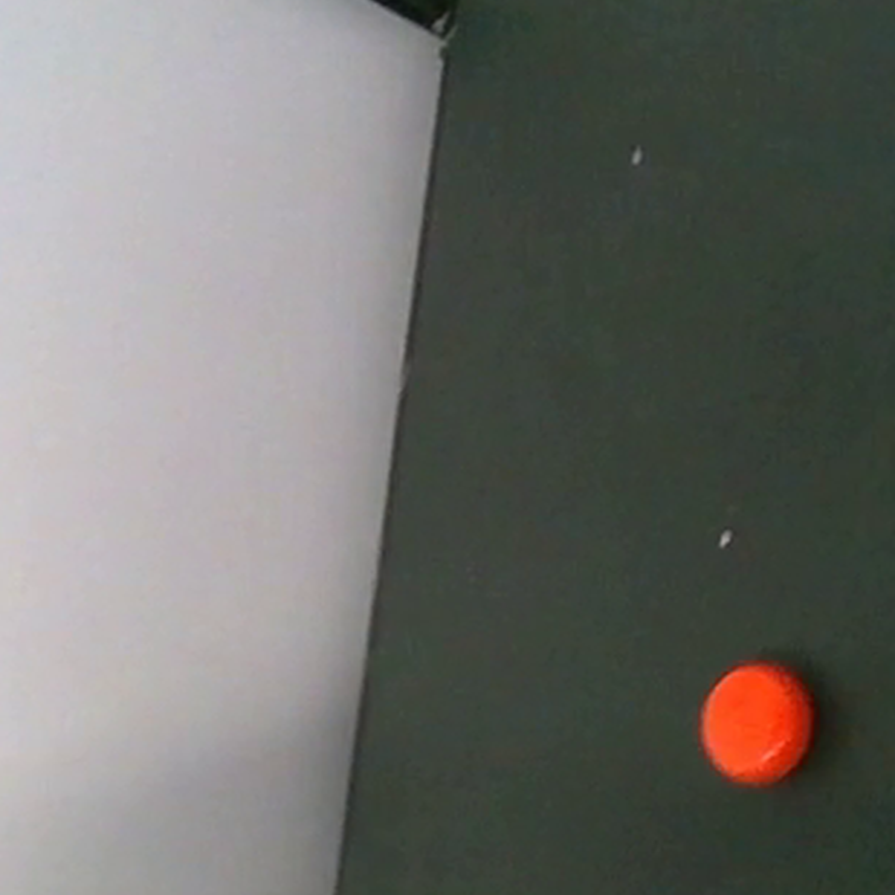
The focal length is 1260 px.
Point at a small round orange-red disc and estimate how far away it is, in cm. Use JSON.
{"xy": [757, 711], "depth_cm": 51.2}
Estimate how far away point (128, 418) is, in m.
0.765
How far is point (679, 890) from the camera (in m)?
0.553
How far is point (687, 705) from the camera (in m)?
0.569
